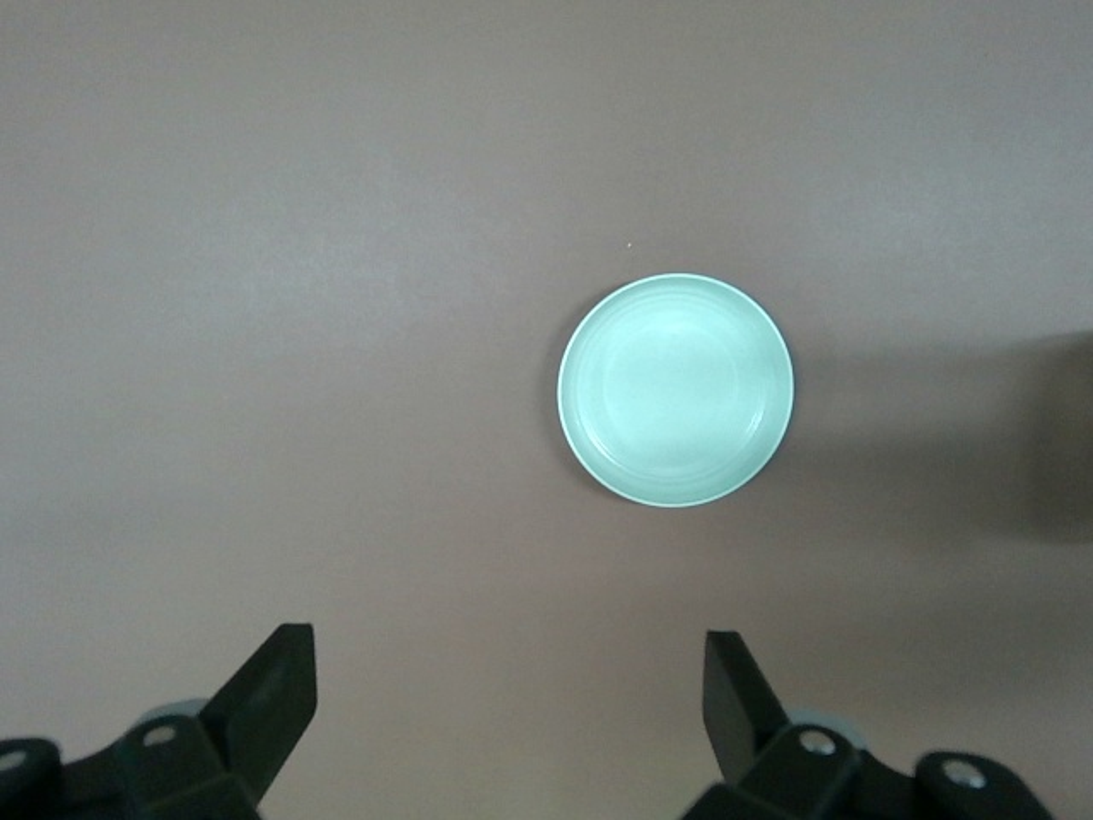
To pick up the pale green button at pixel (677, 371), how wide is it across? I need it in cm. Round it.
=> The span of the pale green button at pixel (677, 371) from edge to edge is 18cm.
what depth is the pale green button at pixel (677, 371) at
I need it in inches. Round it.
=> Relative to the camera, the pale green button at pixel (677, 371) sits at a depth of 21in.
